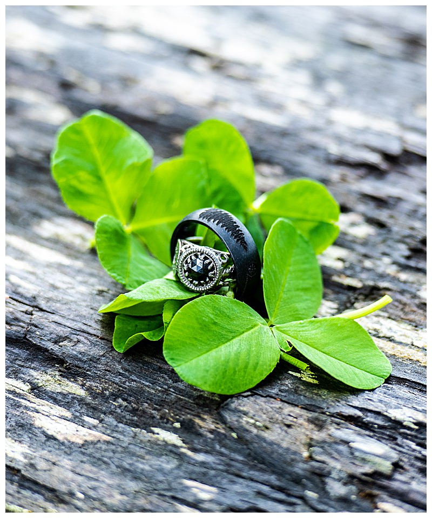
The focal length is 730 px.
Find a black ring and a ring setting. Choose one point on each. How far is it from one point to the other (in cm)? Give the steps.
Black ring: pixel (231, 243), depth ≈ 16.6 cm
Ring setting: pixel (201, 266), depth ≈ 16.6 cm
Difference in the image plane ≈ 0.9 cm
Depth difference = 16.6 - 16.6 = 0.0 cm
Distance = √(difference in the image plane² + depth difference²) = √(0.9² + 0.0²) = 0.9 cm
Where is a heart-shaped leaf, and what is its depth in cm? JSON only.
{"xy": [220, 345], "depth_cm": 15.3}
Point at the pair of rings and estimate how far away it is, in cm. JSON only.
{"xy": [213, 260], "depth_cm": 16.7}
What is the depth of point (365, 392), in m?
0.159
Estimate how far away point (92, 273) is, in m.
0.191
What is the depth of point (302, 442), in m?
0.151
